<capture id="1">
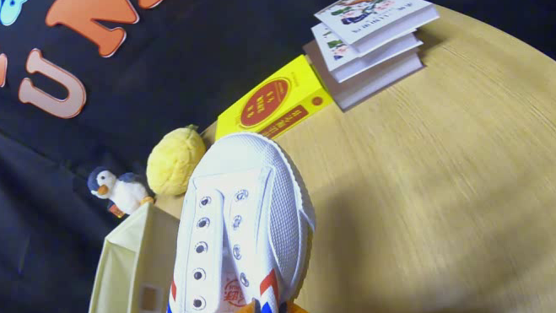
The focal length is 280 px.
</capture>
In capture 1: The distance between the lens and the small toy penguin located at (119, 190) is 71.8 centimetres.
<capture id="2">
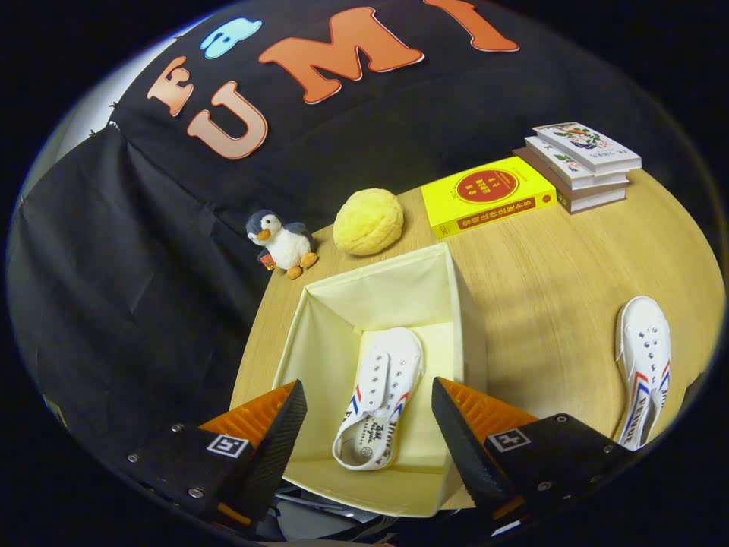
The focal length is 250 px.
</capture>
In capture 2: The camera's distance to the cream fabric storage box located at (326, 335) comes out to 33.4 centimetres.
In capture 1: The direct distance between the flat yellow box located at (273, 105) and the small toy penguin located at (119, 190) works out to 55.0 centimetres.
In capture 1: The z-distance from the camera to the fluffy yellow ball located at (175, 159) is 58.2 centimetres.
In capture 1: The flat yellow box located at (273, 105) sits 50.2 centimetres from the camera.
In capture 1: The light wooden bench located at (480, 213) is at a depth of 19.5 centimetres.
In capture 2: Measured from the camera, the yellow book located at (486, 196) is 42.7 centimetres away.
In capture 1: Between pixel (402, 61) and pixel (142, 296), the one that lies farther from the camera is pixel (402, 61).
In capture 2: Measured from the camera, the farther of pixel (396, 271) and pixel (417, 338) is pixel (417, 338).
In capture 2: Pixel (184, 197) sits 80.4 centimetres from the camera.
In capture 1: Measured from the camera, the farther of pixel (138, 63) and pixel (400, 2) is pixel (138, 63).
